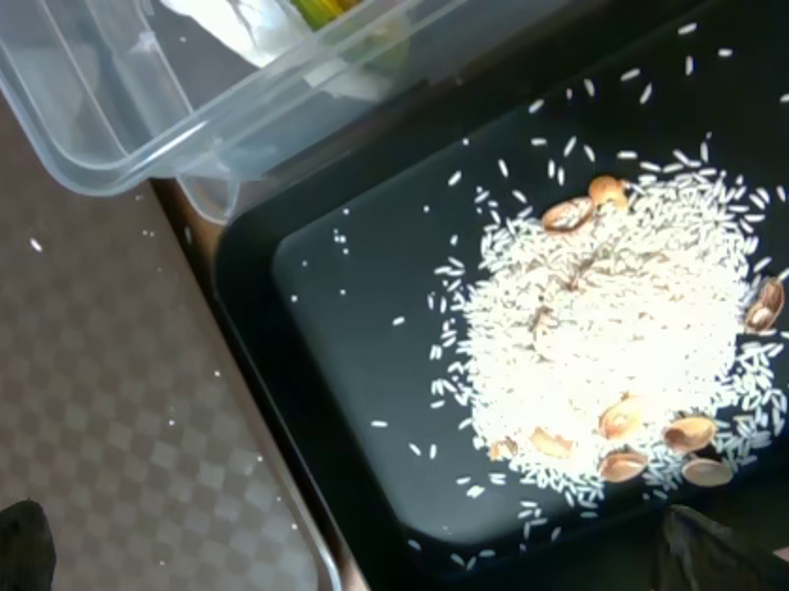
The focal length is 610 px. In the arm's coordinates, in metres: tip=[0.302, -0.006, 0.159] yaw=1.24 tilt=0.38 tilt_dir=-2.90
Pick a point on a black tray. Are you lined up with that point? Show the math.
Black tray: at (339, 369)
Where the gripper would land: (431, 376)
Offset right in the image ≈ -0.040 m
Offset up in the image ≈ 0.001 m
Image right, in the arm's axes = (cos(yaw), sin(yaw)) = (cos(1.24), sin(1.24)) = (0.325, 0.946)
Image up, in the arm's axes = (-sin(yaw), cos(yaw)) = (-0.946, 0.325)
Move = offset right × image right + offset up × image up = -0.040 × (0.325, 0.946) + 0.001 × (-0.946, 0.325) = (-0.014, -0.038) m
Goal = tip + move = (0.302, -0.006) + (-0.014, -0.038) = (0.288, -0.044) m
Distance to move = √((-0.014)² + (-0.038)²) = 0.040 m
Lined up (within 0.02 m)? 0.040 ≥ 0.02, so no
